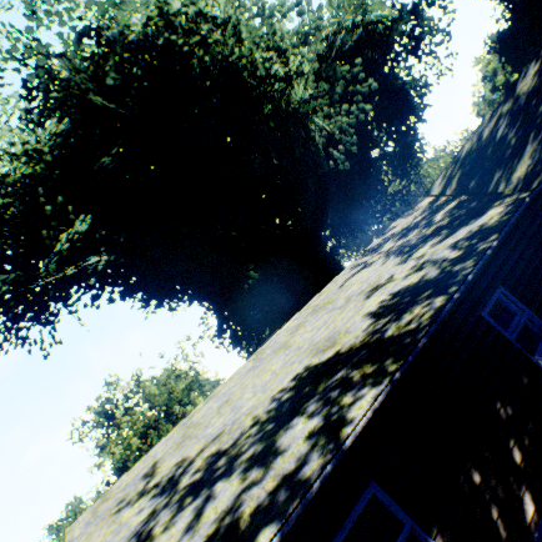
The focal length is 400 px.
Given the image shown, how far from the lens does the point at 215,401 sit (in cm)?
1011

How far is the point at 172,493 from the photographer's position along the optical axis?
270 inches

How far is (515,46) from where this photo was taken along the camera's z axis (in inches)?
2581

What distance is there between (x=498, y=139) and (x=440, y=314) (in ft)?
25.2

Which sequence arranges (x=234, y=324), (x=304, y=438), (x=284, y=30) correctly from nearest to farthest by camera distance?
(x=304, y=438) → (x=284, y=30) → (x=234, y=324)

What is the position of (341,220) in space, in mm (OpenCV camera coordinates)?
(4650, -3244, 25199)

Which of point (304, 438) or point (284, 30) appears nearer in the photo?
point (304, 438)

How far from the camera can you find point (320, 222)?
22.3 metres

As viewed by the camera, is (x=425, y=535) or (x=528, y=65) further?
(x=528, y=65)

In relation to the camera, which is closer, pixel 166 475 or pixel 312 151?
pixel 166 475

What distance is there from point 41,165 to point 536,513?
749 inches

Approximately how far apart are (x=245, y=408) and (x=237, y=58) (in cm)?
1234

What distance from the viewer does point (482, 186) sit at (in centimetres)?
1043

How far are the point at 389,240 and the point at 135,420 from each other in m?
39.8

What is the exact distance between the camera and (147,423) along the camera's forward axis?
1814 inches

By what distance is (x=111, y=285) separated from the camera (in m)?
20.9

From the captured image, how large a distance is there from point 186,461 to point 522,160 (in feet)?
31.9

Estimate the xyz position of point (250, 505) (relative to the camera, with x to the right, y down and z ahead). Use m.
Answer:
(-0.21, 2.81, 4.91)

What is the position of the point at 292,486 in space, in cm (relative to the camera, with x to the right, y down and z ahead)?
(28, 247, 461)

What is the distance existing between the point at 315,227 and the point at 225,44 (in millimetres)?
10285

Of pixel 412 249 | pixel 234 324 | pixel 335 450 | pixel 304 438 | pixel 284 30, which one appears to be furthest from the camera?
pixel 234 324

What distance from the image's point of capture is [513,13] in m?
62.7

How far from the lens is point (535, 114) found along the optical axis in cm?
913
